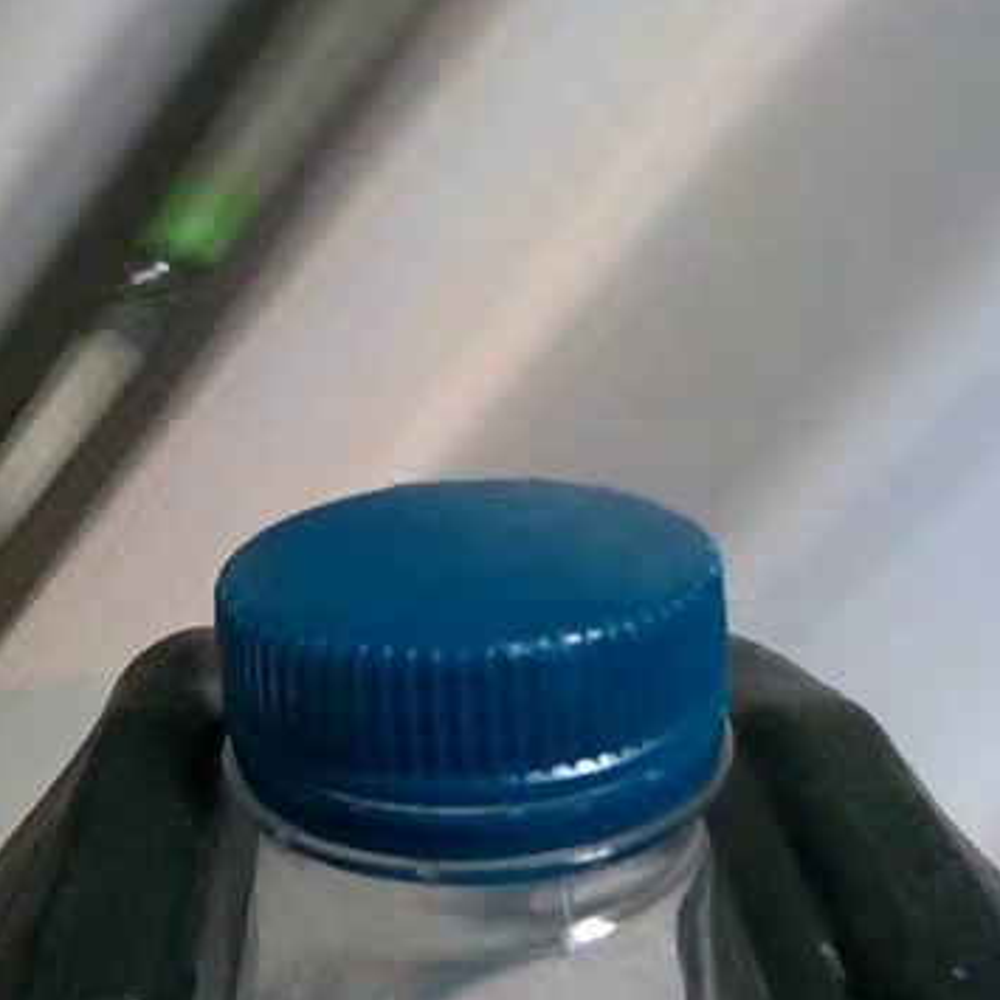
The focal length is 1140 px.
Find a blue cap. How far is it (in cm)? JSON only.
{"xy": [469, 635], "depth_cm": 6.0}
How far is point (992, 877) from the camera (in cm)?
6.3
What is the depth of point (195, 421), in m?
0.175
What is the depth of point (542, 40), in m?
0.150
